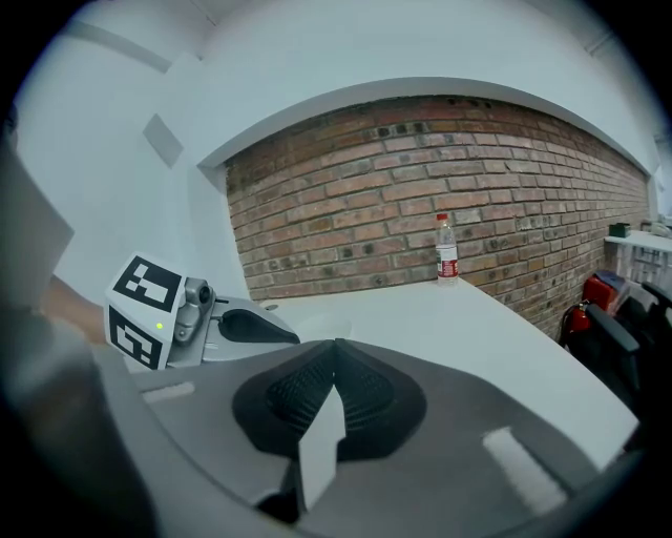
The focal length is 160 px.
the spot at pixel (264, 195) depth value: 23.4 in.
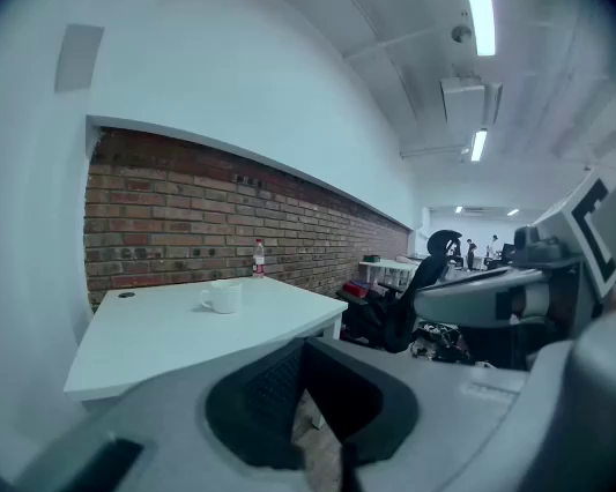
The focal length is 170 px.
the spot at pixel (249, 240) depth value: 37.9 in.
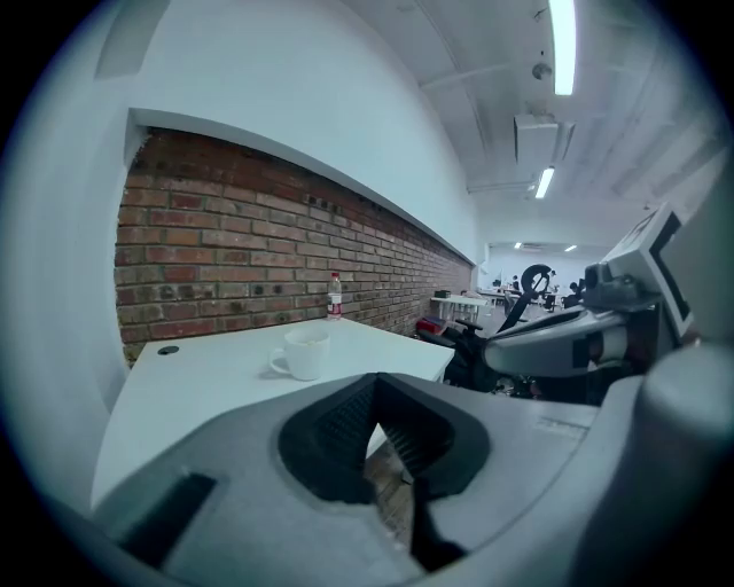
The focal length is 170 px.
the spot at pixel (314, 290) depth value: 30.7 in.
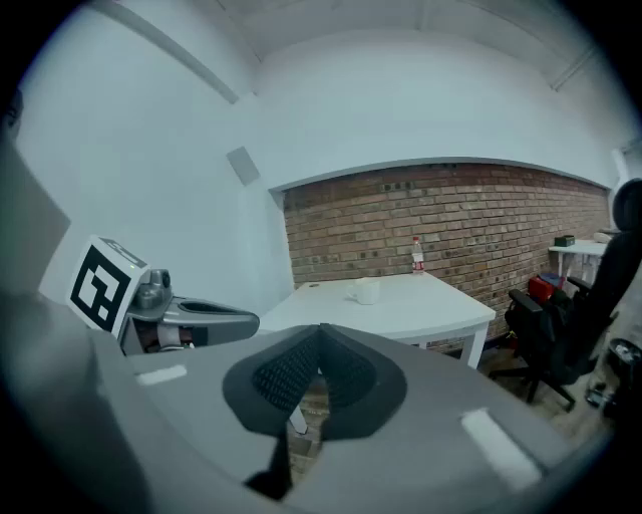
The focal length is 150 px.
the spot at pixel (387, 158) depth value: 28.3 in.
